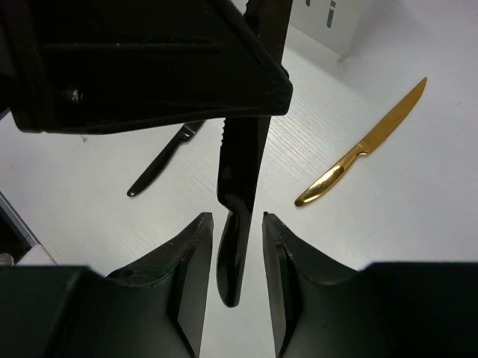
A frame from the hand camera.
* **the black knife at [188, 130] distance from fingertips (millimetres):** 251
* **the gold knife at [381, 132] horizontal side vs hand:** right
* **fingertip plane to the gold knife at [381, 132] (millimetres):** 182
